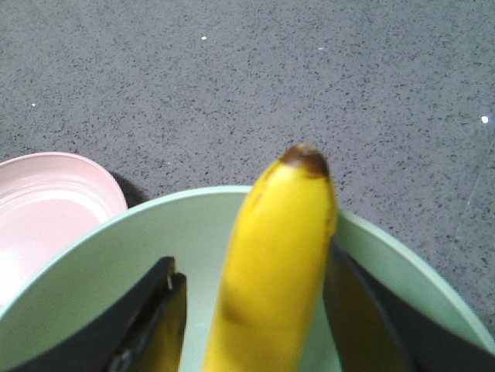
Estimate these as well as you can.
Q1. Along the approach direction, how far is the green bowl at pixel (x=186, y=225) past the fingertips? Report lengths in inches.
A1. 2.5in

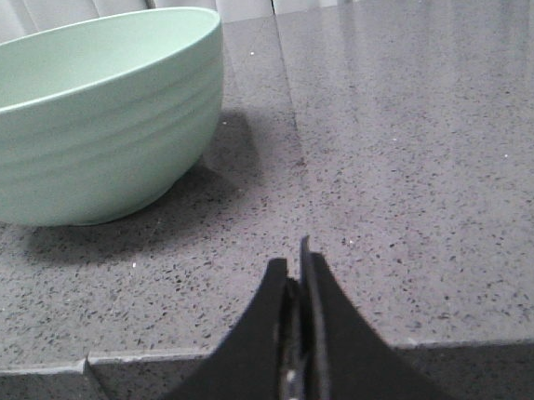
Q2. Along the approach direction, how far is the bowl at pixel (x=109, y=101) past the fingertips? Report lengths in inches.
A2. 4.2in

